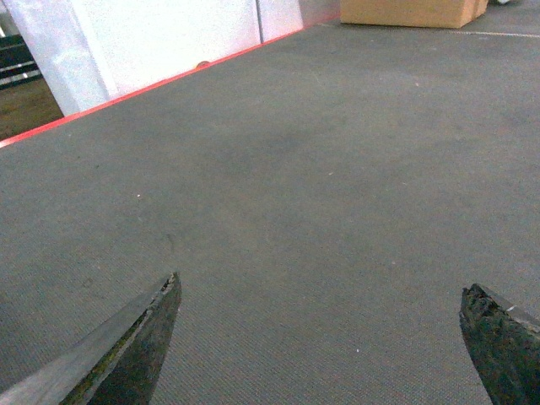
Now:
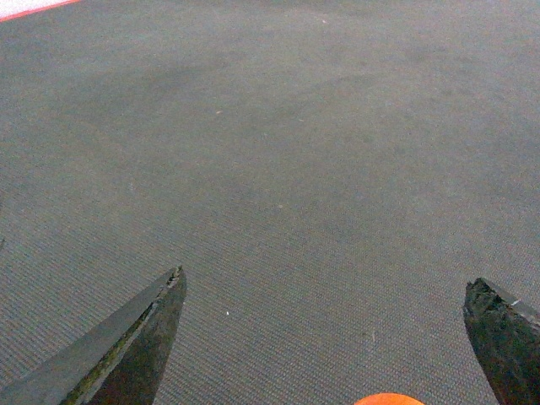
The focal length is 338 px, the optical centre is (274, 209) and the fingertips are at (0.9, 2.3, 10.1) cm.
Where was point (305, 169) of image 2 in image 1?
[413, 230]
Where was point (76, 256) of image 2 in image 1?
[233, 291]
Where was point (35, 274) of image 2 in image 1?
[205, 302]
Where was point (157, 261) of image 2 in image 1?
[295, 302]
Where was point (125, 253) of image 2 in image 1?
[269, 292]
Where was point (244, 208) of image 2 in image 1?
[362, 262]
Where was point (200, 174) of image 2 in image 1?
[321, 229]
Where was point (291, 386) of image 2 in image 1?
out of view
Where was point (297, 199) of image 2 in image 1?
[407, 257]
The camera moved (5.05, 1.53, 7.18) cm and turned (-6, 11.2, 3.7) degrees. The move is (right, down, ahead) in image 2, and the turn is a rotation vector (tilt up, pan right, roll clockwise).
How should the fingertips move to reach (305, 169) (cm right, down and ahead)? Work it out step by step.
In image 1: (413, 230)
Lens distortion: small
Without the rotation = (413, 230) rotated by (6, -11.2, -3.7) degrees = (341, 188)
Parallax in x = 341 − 305 = 36 px
Pixels from centre = 341 − 274 = 67 px
Depth = (focal length × move right − pixels from centre × move ahead) / parallax = (338 × 5.05 − 67 × 7.18) / 36 = (1706.9 − 481.06) / 36 = 1225.84 / 36 = 34.1 cm
Right of the camera = (x − centre x) × depth / focal length = (305 − 274) × 34.1 / 338 = 3.1 cm
Down from the camera = (y − centre y) × depth / focal length = (169 − 209) × 34.1 / 338 = -4.0 cm
Offset = (right, down, depth) − fingertips = (3.1, -4.0, 34.1) − (0.9, 2.3, 10.1) = (2.2, -6.3, 24.0) cm
Is that point where the fingertips would close? no
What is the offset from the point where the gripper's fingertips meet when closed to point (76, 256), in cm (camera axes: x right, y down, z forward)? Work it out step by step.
In image 1: (233, 291)
Lens distortion: small
Without the rotation = (233, 291) rotated by (6, -11.2, -3.7) degrees = (169, 262)
Parallax in x = 169 − 76 = 93 px
Pixels from centre = 169 − 274 = -105 px
Depth = (focal length × move right − pixels from centre × move ahead) / parallax = (338 × 5.05 − (-105) × 7.18) / 93 = (1706.9 − (-753.9)) / 93 = 2460.8 / 93 = 26.5 cm
Right of the camera = (x − centre x) × depth / focal length = (76 − 274) × 26.5 / 338 = -15.5 cm
Down from the camera = (y − centre y) × depth / focal length = (256 − 209) × 26.5 / 338 = 3.7 cm
Offset = (right, down, depth) − fingertips = (-15.5, 3.7, 26.5) − (0.9, 2.3, 10.1) = (-16.4, 1.4, 16.4) cm
Is that point where the fingertips would close? no
